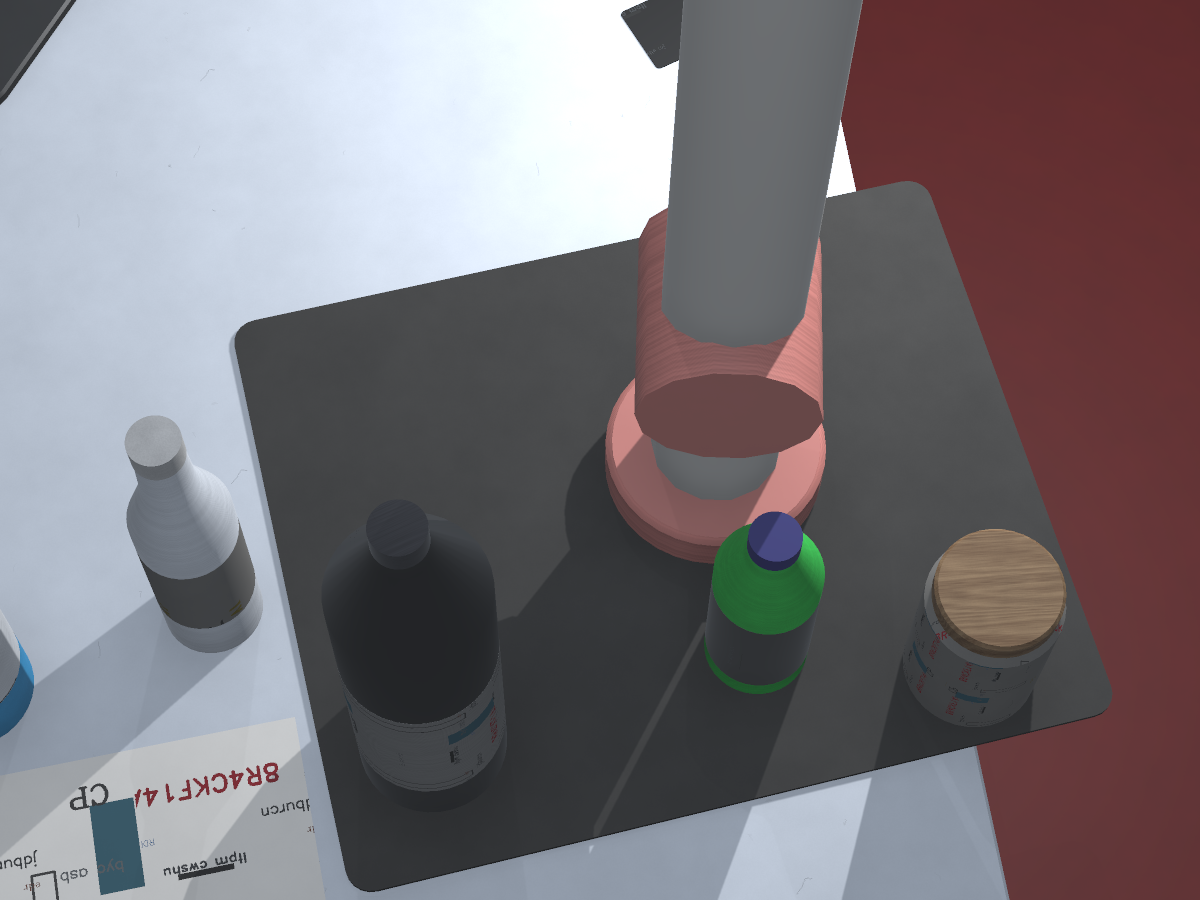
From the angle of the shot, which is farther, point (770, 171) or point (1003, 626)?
point (1003, 626)

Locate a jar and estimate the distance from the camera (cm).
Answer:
(984,627), 131.7 cm

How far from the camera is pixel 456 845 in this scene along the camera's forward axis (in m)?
1.39

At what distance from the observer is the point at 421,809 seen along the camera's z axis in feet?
4.57

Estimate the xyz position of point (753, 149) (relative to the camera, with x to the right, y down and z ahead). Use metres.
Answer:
(0.071, -0.139, 1.101)

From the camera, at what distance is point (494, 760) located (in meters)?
1.38

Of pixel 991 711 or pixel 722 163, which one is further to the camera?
pixel 991 711

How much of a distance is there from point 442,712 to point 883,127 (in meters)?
1.30

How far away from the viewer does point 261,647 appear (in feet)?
4.74

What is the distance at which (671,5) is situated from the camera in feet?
5.43

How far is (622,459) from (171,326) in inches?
12.39

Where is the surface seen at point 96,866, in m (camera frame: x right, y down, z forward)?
(-0.293, 0.242, 1.384)

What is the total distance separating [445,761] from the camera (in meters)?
1.32

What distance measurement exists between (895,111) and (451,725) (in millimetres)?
1303

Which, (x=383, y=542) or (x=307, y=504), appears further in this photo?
(x=307, y=504)

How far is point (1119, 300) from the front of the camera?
2.32 meters

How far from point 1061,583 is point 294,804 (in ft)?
1.52

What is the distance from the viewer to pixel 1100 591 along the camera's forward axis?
2188 mm
